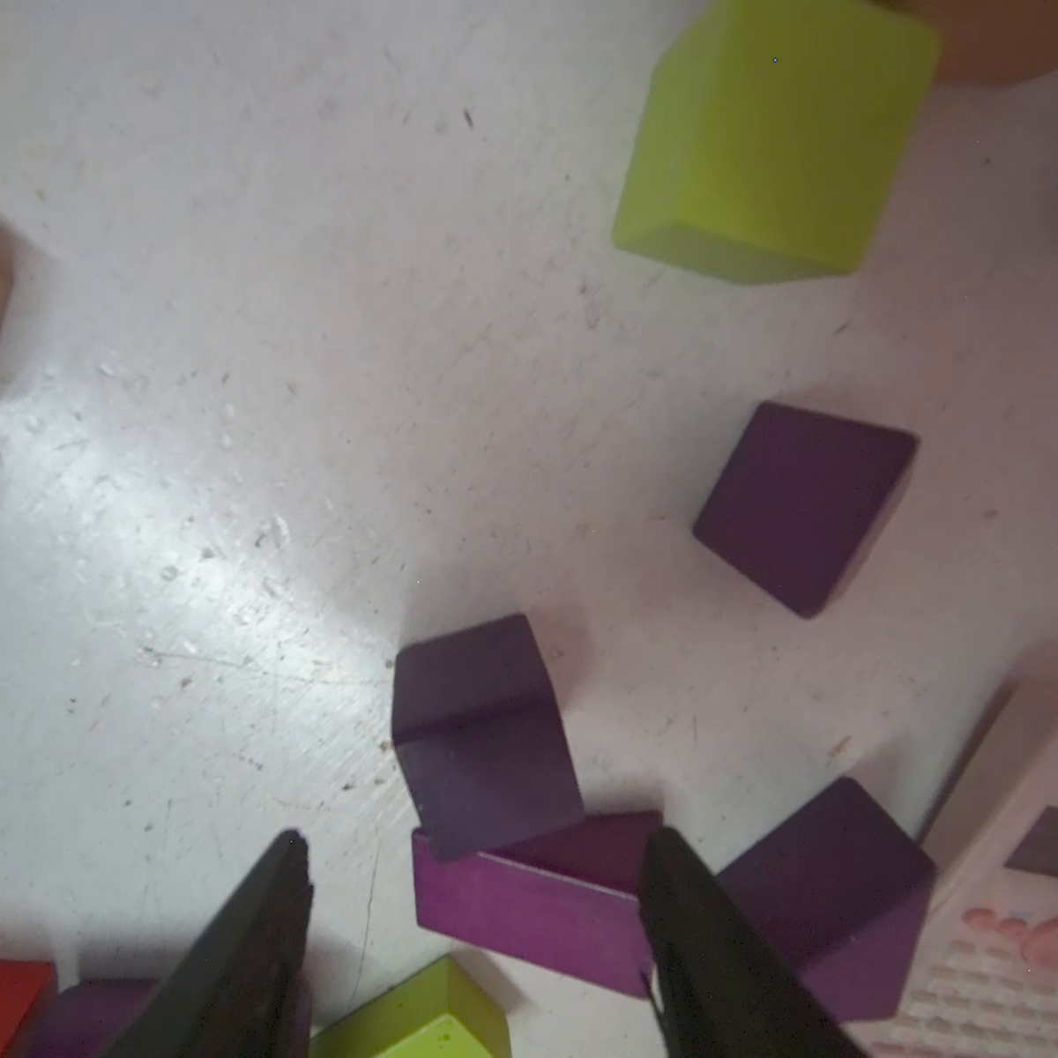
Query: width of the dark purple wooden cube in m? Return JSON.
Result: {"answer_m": 0.030}
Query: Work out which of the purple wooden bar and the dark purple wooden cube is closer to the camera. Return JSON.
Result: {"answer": "dark purple wooden cube"}
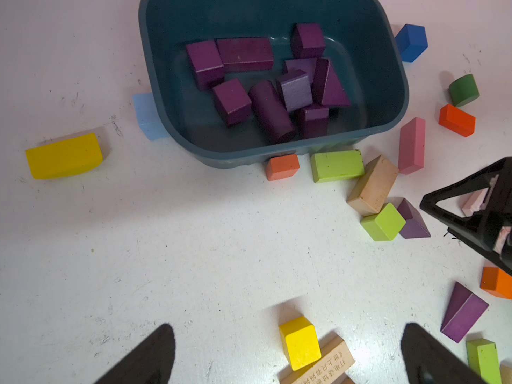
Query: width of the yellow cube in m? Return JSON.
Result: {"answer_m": 0.032}
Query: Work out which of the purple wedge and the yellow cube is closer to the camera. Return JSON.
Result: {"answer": "yellow cube"}
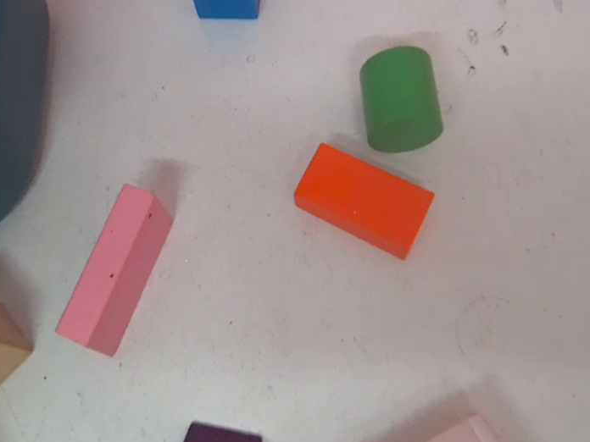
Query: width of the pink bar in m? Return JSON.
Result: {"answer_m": 0.026}
